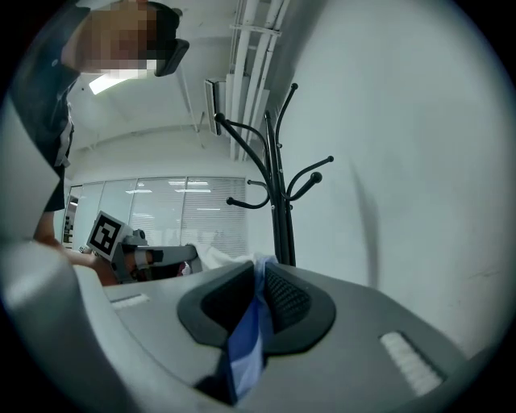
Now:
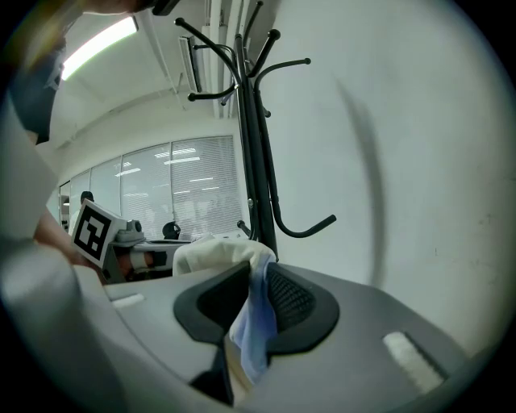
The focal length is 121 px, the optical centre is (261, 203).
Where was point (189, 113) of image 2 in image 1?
[207, 151]
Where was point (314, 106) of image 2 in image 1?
[327, 180]
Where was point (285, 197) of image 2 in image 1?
hidden
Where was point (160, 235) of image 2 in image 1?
hidden
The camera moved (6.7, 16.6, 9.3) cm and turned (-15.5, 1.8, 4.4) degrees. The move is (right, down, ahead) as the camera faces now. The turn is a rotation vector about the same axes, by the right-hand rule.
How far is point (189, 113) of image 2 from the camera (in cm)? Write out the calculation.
Same point in image 1: (207, 151)
Lens distortion: too large to triangulate
Estimated depth ≈ 180.7 cm
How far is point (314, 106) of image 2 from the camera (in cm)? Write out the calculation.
Same point in image 1: (327, 180)
Lens distortion: too large to triangulate
Estimated depth ≈ 47.9 cm
